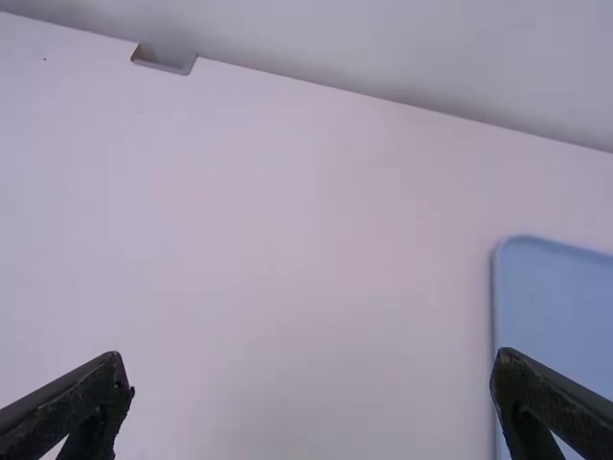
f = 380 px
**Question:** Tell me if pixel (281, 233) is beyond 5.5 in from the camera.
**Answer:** yes

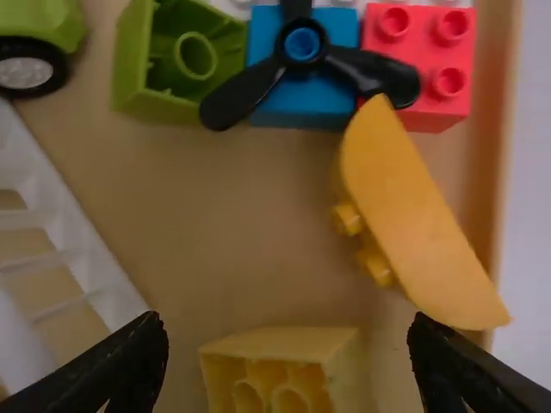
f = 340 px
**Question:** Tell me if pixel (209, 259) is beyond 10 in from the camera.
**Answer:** no

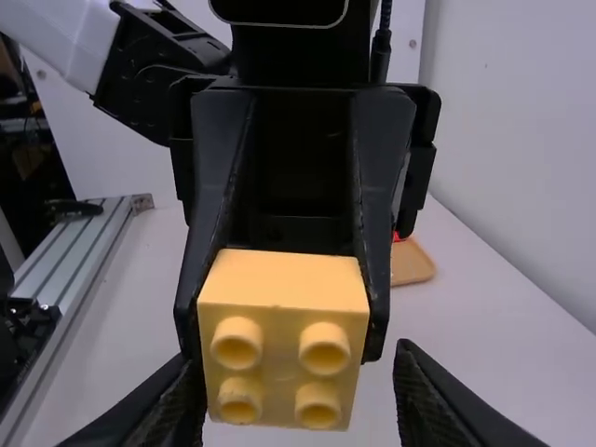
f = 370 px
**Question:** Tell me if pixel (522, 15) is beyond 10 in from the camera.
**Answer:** yes

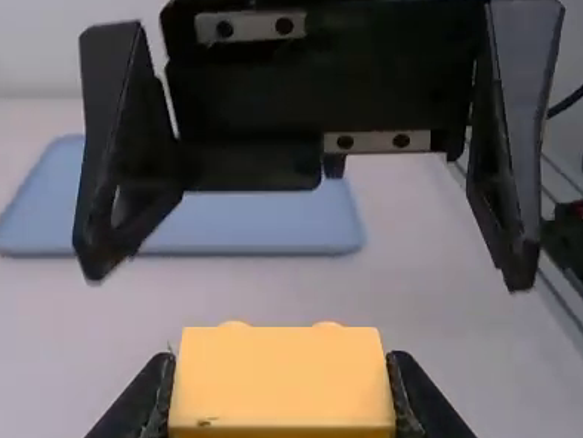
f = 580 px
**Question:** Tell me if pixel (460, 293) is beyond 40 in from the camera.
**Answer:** no

